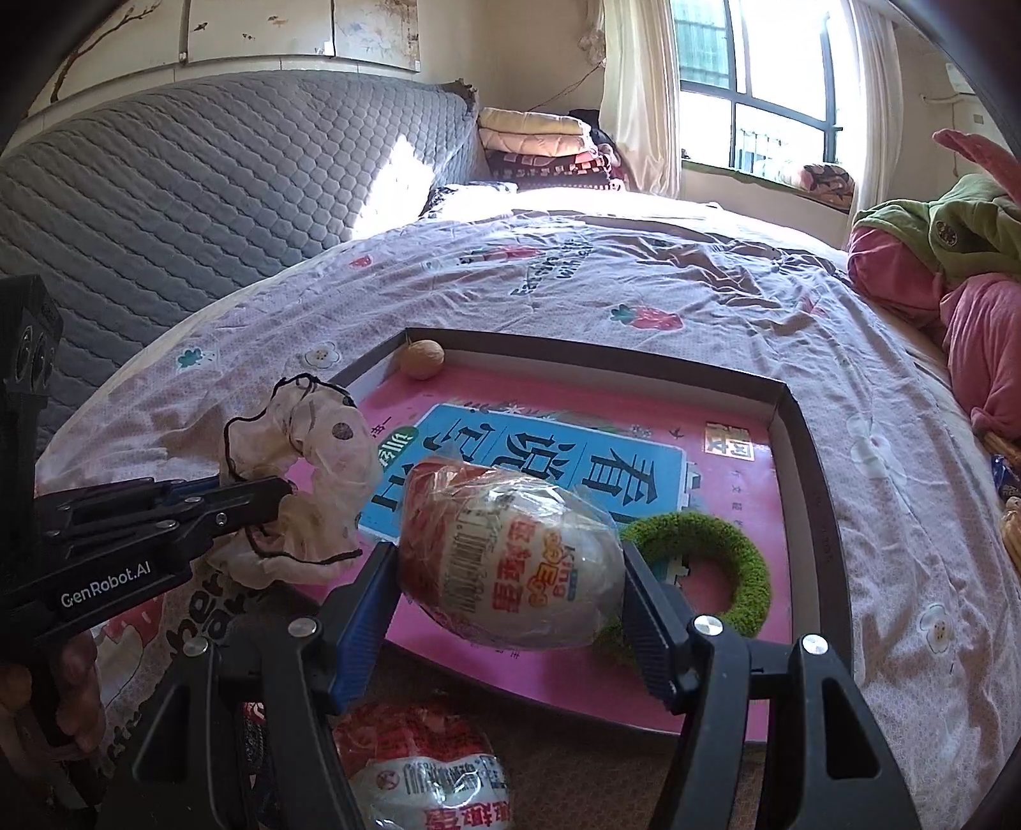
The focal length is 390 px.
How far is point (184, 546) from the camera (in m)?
0.086
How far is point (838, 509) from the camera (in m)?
0.165
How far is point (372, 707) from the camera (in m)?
0.091
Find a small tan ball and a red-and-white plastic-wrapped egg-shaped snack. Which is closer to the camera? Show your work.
Small tan ball: pixel (423, 355), depth: about 28.5 cm
Red-and-white plastic-wrapped egg-shaped snack: pixel (508, 557), depth: about 9.3 cm
Depths: 9.3 < 28.5
Closer: red-and-white plastic-wrapped egg-shaped snack
